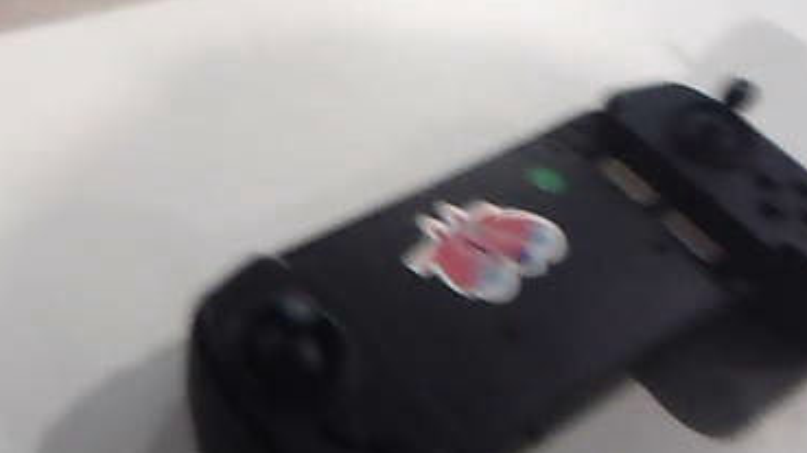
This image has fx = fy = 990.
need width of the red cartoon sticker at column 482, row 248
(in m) 0.039 m.
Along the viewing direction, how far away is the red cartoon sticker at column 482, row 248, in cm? 29.6 cm.
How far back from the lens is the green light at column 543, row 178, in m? 0.318 m.
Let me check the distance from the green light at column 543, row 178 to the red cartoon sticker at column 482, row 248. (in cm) 4.0 cm.
